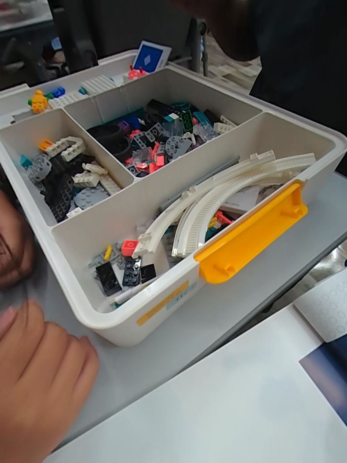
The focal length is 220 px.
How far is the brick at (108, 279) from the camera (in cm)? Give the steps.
Endpoints: (101, 264), (114, 294)
True size ~ 3.2 cm
Size in the image = sqrt((114 - 101)**2 + (294 - 264)**2) = 33 px
Depth = focal length * true size / size in the image = 220 * 3.2 / 33 = 21.3 cm
